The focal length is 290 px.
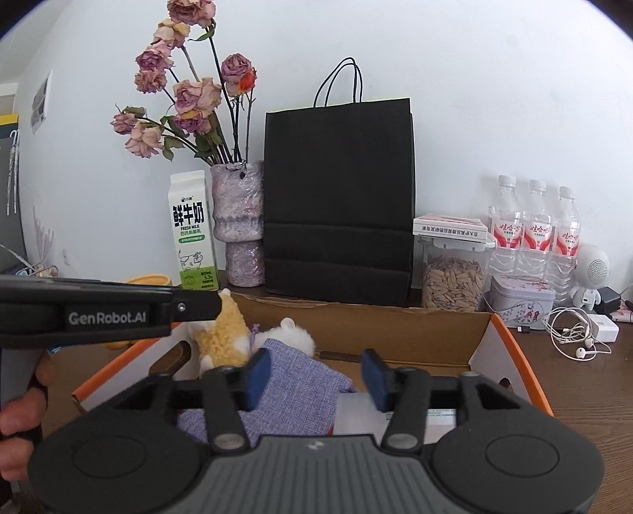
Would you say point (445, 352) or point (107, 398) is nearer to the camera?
point (107, 398)

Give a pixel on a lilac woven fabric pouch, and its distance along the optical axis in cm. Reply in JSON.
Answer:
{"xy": [292, 379], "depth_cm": 24.5}

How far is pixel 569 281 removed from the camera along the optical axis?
39.1cm

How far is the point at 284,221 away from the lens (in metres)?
0.49

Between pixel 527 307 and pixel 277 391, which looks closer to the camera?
pixel 277 391

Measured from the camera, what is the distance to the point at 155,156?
2.265 ft

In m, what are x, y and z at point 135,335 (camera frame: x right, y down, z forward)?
(-0.069, 0.019, 0.095)

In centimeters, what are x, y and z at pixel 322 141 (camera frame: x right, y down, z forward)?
(0.8, -22.9, 42.9)

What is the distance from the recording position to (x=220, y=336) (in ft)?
0.85

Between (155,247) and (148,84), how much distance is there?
50.9 centimetres

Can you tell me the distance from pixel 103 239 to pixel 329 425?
3.730ft

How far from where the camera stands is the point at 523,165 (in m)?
0.40

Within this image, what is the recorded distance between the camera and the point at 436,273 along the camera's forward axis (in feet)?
1.36

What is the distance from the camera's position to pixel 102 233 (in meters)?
0.91

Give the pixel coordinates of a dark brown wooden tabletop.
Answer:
(585,379)

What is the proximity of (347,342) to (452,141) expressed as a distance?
0.40 metres

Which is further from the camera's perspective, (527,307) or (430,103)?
(430,103)

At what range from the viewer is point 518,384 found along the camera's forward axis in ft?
0.60

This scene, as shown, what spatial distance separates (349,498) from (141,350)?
251 millimetres
